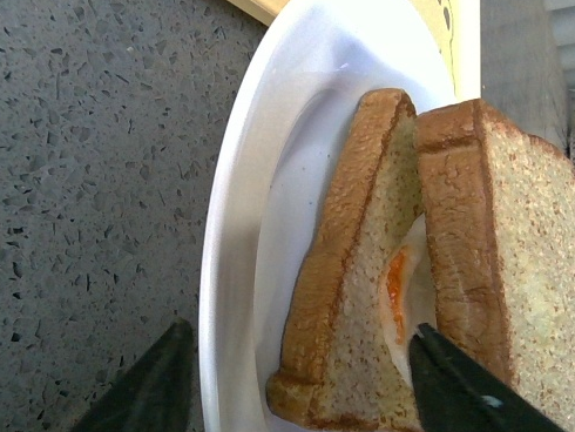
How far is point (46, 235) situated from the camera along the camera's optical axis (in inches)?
3.43

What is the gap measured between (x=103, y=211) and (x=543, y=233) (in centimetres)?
13.9

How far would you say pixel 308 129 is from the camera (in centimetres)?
15.2

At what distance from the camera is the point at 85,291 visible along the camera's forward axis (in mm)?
93

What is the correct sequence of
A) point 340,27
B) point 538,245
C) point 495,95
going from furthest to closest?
point 495,95 > point 538,245 > point 340,27

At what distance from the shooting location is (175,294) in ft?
0.373

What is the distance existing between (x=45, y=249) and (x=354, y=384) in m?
0.100

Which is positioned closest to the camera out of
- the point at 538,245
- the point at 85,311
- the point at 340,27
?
the point at 85,311

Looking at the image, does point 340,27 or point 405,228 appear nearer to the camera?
point 340,27

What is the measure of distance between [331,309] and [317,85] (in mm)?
64

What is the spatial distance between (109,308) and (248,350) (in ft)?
0.102

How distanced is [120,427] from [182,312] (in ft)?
0.164

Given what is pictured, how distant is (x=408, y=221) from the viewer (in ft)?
0.548

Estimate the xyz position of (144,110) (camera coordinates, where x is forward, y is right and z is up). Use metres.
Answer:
(0.108, -0.033, 0.024)

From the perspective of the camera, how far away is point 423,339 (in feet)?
0.319

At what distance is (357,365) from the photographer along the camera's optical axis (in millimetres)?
146

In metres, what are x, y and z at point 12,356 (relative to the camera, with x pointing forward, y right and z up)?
(0.080, -0.050, -0.025)

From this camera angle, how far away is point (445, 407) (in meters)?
0.086

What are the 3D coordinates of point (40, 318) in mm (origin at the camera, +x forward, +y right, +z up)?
(85, -47, -19)

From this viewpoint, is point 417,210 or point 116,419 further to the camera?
point 417,210

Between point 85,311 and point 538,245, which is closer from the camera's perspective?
point 85,311

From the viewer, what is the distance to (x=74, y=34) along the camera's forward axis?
0.094 meters

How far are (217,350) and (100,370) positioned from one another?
0.032 m
